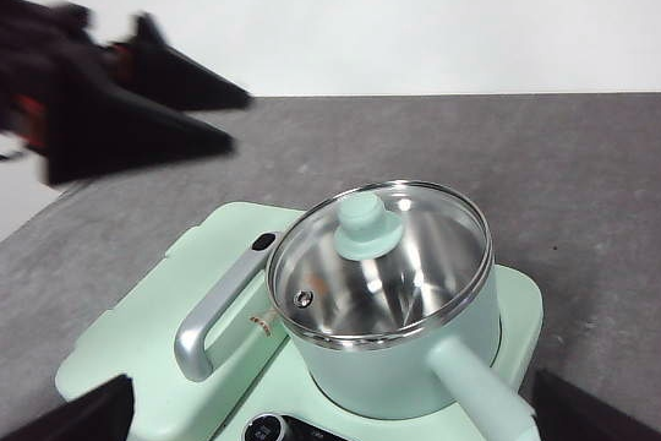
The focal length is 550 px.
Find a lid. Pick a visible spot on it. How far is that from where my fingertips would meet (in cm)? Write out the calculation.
Where the fingertips would meet: pixel (337, 390), depth ~ 12.3 cm
Lid: pixel (387, 260), depth ~ 36.8 cm
Ahead = object depth - fingertip depth = 36.8 - 12.3 = 24.5 cm
Right of the fingertips ~ 3.5 cm
Down from the fingertips ~ -2.8 cm
Straight-line distance = sqrt(ahead**2 + right**2 + down**2) = sqrt(24.5**2 + 3.5**2 + (-2.8)**2) = 24.9 cm
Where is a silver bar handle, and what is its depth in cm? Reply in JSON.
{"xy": [196, 366], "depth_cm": 40.7}
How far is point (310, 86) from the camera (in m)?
0.94
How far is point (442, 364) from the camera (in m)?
0.34
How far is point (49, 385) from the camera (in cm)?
59.4
